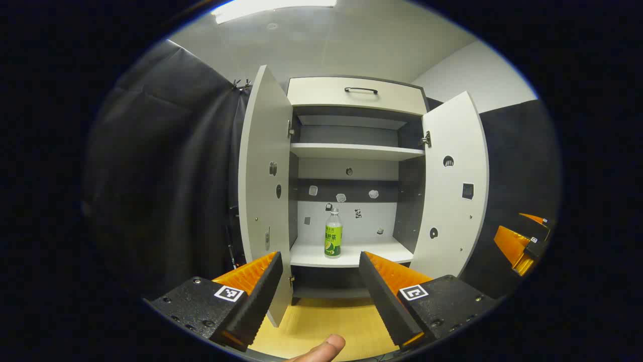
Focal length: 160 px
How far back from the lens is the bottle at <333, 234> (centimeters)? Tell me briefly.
About 53.0cm.
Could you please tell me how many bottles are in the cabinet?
One bottle
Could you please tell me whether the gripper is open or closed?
It is open
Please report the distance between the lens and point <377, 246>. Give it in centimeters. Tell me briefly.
61.8cm or so.
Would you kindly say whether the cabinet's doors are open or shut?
The cabinet's doors are open.
